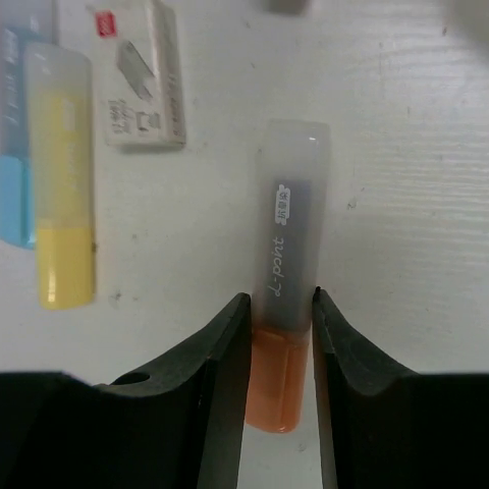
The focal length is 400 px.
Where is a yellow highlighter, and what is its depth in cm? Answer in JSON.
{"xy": [58, 75], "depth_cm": 16.8}
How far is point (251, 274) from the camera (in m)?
0.187
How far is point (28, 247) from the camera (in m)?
0.190
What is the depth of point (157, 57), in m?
0.155
